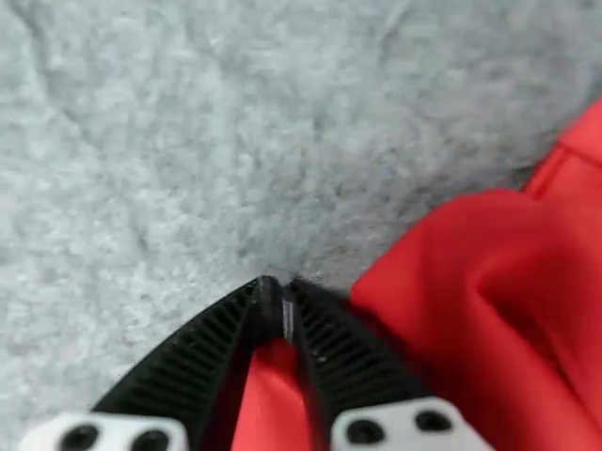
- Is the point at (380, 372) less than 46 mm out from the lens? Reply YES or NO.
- NO.
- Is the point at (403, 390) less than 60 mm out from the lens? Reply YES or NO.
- NO.
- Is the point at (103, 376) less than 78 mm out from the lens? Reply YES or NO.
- NO.
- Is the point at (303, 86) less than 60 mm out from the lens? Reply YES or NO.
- NO.
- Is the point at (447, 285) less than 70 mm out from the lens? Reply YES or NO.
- NO.
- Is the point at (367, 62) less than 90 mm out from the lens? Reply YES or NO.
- NO.
